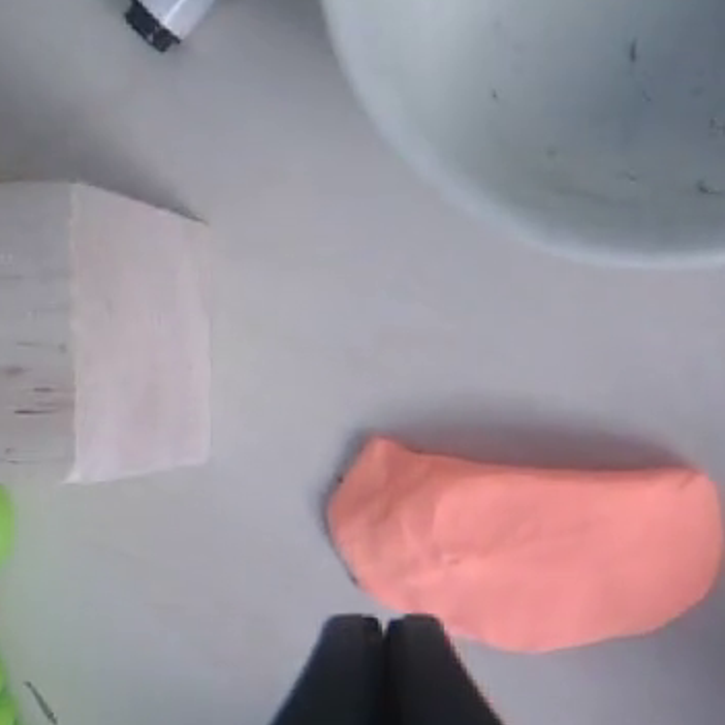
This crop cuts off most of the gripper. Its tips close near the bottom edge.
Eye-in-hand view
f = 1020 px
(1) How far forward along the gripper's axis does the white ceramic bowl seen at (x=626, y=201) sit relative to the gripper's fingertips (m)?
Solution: 0.109 m.
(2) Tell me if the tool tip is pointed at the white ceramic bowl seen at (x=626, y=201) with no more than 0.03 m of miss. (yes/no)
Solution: No.
